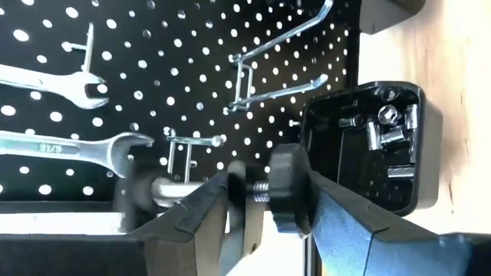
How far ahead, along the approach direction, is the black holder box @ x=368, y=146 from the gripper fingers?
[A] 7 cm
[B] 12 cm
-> [B]
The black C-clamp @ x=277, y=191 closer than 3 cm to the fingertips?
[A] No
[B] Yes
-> [B]
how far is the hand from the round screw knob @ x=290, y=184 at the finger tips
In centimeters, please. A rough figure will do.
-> 2 cm
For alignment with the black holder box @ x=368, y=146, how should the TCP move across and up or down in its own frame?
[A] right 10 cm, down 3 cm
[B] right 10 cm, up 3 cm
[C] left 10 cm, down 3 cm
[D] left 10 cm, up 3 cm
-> [A]
